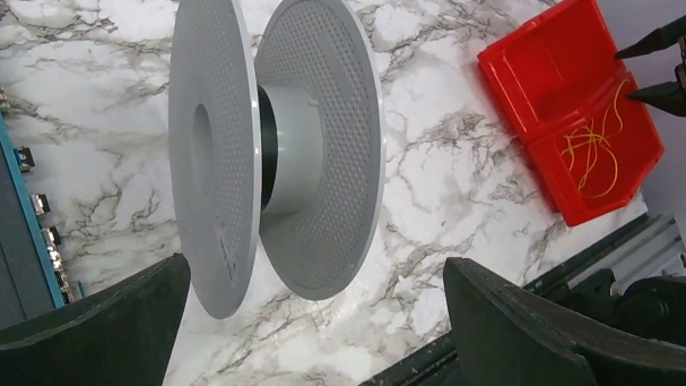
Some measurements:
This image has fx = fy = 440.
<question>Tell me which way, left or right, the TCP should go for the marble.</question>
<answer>left</answer>
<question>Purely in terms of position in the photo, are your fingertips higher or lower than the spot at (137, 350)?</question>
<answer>higher</answer>
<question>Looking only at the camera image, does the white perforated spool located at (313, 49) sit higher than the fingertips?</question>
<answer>yes</answer>
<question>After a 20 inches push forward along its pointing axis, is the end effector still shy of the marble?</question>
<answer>no</answer>
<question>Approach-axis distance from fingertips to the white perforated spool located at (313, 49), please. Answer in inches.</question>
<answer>6.3 inches</answer>
